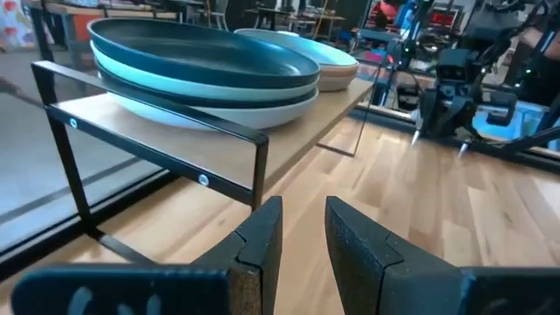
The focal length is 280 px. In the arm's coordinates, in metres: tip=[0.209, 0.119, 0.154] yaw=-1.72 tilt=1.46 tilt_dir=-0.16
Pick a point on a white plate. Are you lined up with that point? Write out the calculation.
White plate: at (178, 87)
Spot straight below the gripper: below the picture
Offset right in the picture ≈ -0.078 m
Offset up in the picture ≈ 0.087 m
Picture right, in the arm's axes = (cos(yaw), sin(yaw)) = (cos(-1.72), sin(-1.72)) = (-0.149, -0.989)
Picture up, in the arm's axes = (-sin(yaw), cos(yaw)) = (0.989, -0.149)
Move = offset right × picture right + offset up × picture up = -0.078 × (-0.149, -0.989) + 0.087 × (0.989, -0.149) = (0.098, 0.064) m
Target = tip + move = (0.209, 0.119) + (0.098, 0.064) = (0.307, 0.183) m
Distance to move = √(0.098² + 0.064²) = 0.117 m
Lined up (within 0.02 m)? 0.117 ≥ 0.02, so no
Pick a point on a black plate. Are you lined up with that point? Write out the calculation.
Black plate: at (184, 52)
Spot straight below the gripper: below the picture
Offset right in the picture ≈ -0.120 m
Offset up in the picture ≈ 0.233 m
Picture right, in the arm's axes = (cos(yaw), sin(yaw)) = (cos(-1.72), sin(-1.72)) = (-0.149, -0.989)
Picture up, in the arm's axes = (-sin(yaw), cos(yaw)) = (0.989, -0.149)
Move = offset right × picture right + offset up × picture up = -0.120 × (-0.149, -0.989) + 0.233 × (0.989, -0.149) = (0.248, 0.084) m
Target = tip + move = (0.209, 0.119) + (0.248, 0.084) = (0.457, 0.203) m
Distance to move = √(0.248² + 0.084²) = 0.262 m
Lined up (within 0.02 m)? 0.262 ≥ 0.02, so no
